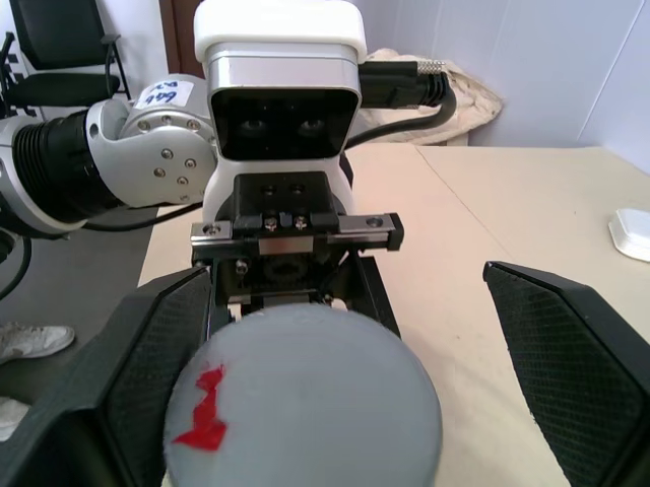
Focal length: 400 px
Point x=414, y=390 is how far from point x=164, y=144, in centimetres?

17.6 cm

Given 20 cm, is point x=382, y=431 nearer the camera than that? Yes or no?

yes

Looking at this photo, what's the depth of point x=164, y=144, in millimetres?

202 mm

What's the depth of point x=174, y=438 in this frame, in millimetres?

68 mm

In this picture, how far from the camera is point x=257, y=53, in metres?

0.104 m

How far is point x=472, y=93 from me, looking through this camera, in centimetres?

109.0 cm

